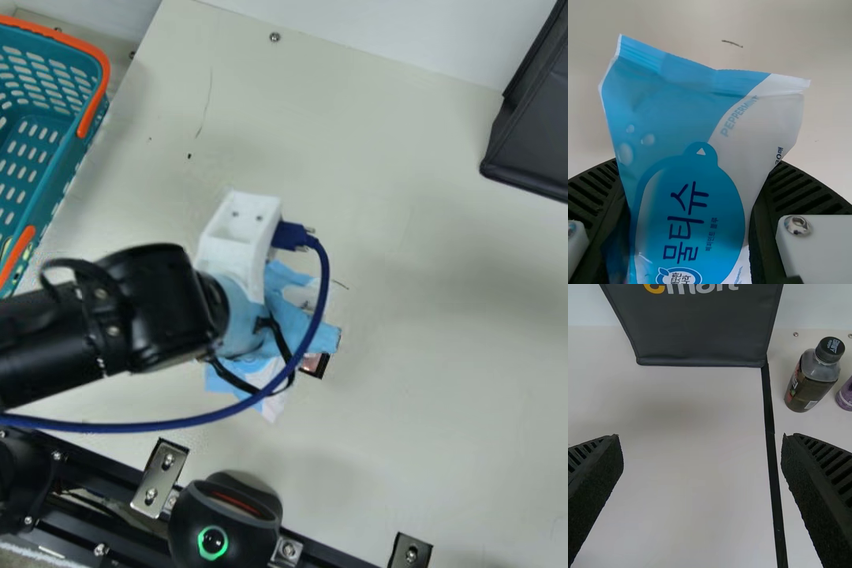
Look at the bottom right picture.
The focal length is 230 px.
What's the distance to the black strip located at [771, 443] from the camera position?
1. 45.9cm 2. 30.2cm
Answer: 1
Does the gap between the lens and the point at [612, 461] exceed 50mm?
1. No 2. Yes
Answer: 2
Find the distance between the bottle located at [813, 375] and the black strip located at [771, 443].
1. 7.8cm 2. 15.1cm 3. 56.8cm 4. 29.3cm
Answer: 2
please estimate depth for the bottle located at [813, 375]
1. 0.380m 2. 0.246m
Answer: 1
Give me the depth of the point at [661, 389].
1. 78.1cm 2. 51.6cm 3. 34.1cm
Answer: 2
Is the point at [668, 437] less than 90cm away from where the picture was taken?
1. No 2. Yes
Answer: 2
